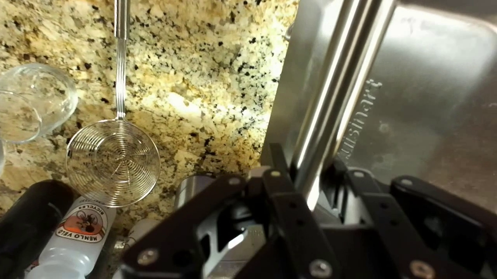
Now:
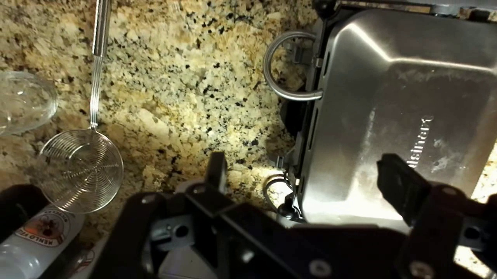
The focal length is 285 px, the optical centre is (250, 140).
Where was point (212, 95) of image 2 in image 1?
[247, 73]
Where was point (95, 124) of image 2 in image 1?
[123, 114]
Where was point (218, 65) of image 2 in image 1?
[254, 40]
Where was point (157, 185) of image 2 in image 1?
[190, 168]
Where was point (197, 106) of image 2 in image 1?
[231, 85]
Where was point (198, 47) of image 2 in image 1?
[232, 21]
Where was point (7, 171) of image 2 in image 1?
[25, 168]
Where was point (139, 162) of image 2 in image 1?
[170, 147]
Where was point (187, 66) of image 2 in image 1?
[220, 43]
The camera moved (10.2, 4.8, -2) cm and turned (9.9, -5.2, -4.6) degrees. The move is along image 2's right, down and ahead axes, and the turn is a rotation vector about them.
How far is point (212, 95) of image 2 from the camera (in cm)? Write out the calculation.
Match in image 1: (247, 73)
Lens distortion: small
Corrected for the turn = (247, 73) rotated by (-9.9, 5.2, 4.6) degrees = (276, 124)
Shift in x = 276 - 212 = 64 px
Pixels from centre = 276 - 250 = 26 px
Depth = (focal length × move right - pixels from centre × move ahead) / shift = (285 × 10.2 - 26 × (-2)) / 64 = (2907 - (-52)) / 64 = 2959 / 64 = 46.2 cm
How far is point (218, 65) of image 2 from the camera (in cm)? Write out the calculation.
Match in image 1: (254, 40)
Lens distortion: small
Corrected for the turn = (254, 40) rotated by (-9.9, 5.2, 4.6) degrees = (285, 94)
Shift in x = 285 - 218 = 67 px
Pixels from centre = 285 - 250 = 35 px
Depth = (focal length × move right - pixels from centre × move ahead) / shift = (285 × 10.2 - 35 × (-2)) / 67 = (2907 - (-70)) / 67 = 2977 / 67 = 44.4 cm
